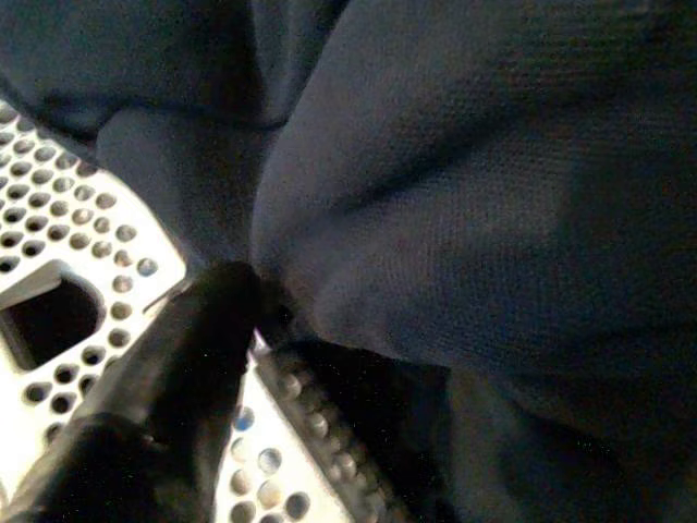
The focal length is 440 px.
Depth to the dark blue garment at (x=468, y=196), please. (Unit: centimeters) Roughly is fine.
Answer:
6 cm
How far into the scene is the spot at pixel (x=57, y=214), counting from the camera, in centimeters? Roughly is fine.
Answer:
12 cm
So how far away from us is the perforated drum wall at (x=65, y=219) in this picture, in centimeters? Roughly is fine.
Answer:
12 cm
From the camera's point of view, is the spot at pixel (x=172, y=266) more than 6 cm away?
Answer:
Yes
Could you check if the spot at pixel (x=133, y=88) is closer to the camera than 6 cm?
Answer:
No
